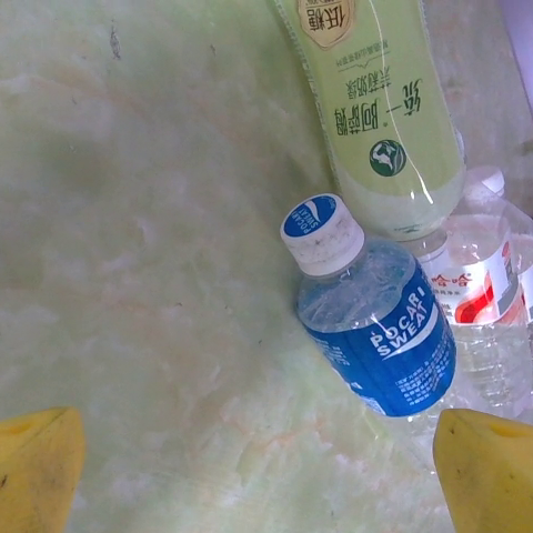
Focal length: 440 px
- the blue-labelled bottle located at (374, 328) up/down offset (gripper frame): down 4.0 cm
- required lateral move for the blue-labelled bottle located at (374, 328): right
